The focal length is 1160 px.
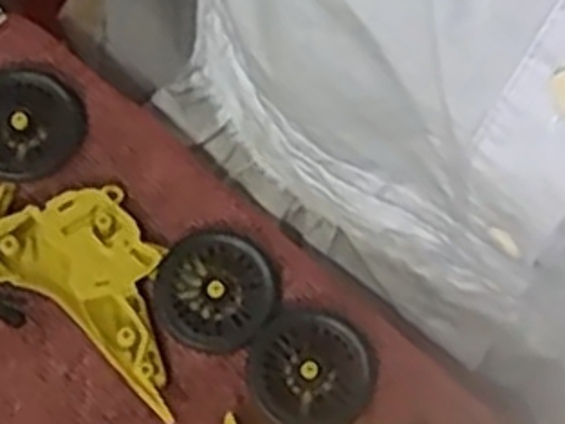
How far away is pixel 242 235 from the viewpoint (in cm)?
36.7

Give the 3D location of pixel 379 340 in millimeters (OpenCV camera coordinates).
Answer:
(30, 40, 359)

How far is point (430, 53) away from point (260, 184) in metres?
0.17

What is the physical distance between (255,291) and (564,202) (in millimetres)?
136

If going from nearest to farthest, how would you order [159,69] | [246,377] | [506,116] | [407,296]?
[506,116] < [246,377] < [407,296] < [159,69]

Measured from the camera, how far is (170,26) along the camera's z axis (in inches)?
20.47

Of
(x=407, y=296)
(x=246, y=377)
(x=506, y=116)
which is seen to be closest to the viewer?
(x=506, y=116)

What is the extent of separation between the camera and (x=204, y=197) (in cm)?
37.2

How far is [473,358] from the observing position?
1.382 ft

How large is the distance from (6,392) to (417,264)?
141 millimetres

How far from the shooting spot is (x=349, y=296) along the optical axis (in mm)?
364

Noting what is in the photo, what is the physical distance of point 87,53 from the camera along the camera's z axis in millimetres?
560

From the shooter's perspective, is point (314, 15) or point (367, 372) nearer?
point (314, 15)

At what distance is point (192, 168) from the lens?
0.38 meters

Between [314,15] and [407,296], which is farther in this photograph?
[407,296]

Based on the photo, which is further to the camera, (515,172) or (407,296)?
(407,296)

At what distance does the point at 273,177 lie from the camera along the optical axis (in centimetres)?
39.9

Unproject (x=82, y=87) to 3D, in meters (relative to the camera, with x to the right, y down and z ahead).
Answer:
(-0.067, -0.042, 0.385)

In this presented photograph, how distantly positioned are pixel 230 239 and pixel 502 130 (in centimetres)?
13.9

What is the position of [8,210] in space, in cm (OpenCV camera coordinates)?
(-8.7, -0.1, 36.6)

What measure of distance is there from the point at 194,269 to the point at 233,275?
0.041 ft

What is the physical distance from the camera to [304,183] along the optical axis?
1.271 feet

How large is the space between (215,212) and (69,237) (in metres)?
0.05
